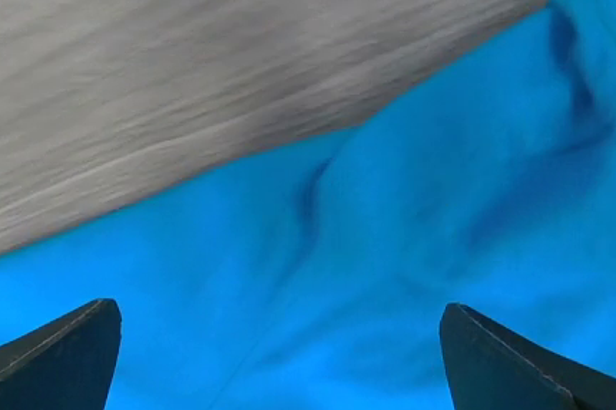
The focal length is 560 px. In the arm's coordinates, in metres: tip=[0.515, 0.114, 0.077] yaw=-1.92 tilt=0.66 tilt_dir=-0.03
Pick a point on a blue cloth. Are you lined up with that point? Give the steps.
Blue cloth: at (547, 188)
Where the gripper would land if lowered straight down: (312, 265)
Gap right in the image ≈ 0.073 m
Gap up in the image ≈ 0.031 m
Image right, in the arm's axes = (cos(yaw), sin(yaw)) = (cos(-1.92), sin(-1.92)) = (-0.342, -0.940)
Image up, in the arm's axes = (-sin(yaw), cos(yaw)) = (0.940, -0.342)
Move = gap right × image right + gap up × image up = 0.073 × (-0.342, -0.940) + 0.031 × (0.940, -0.342) = (0.004, -0.079) m
Goal = tip + move = (0.515, 0.114) + (0.004, -0.079) = (0.519, 0.035) m
Length of the move = √(0.004² + (-0.079)²) = 0.079 m
Lined up (within 0.02 m)? 0.079 ≥ 0.02, so no
